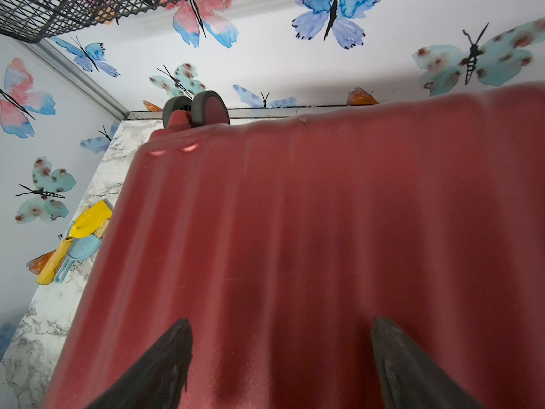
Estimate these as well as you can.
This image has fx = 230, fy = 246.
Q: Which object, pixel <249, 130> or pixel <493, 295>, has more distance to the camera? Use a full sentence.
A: Between pixel <249, 130> and pixel <493, 295>, the greater distance from the camera belongs to pixel <249, 130>.
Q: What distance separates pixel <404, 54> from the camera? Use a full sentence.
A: Pixel <404, 54> sits 34.4 cm from the camera.
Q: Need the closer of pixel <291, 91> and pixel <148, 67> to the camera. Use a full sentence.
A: Measured from the camera, the closer of pixel <291, 91> and pixel <148, 67> is pixel <291, 91>.
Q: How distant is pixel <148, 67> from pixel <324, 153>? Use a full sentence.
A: Going straight from pixel <324, 153> to pixel <148, 67> covers 56.7 cm.
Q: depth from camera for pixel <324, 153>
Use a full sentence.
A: Pixel <324, 153> lies at roughly 14.5 cm from the camera.
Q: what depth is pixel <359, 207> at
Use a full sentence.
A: The z-distance from the camera to pixel <359, 207> is 12.8 cm.
